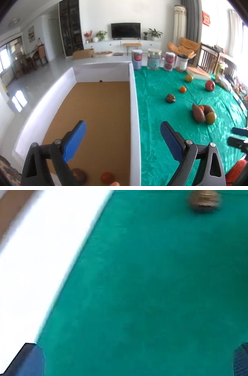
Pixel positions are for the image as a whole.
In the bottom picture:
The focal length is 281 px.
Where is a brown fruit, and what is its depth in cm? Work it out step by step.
Position in the image: (204, 198)
Edge pixels: (187, 198), (220, 198)
Size in the image = 220 - 187 = 33 px
Actual size ≈ 4.0 cm
Distance = focal length × actual size / size in the image = 281 × 4.0 / 33 = 34.1 cm
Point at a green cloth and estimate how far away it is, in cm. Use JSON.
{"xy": [178, 345], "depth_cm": 24.2}
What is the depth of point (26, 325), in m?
0.287
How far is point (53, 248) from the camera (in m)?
0.323
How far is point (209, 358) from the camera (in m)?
0.225
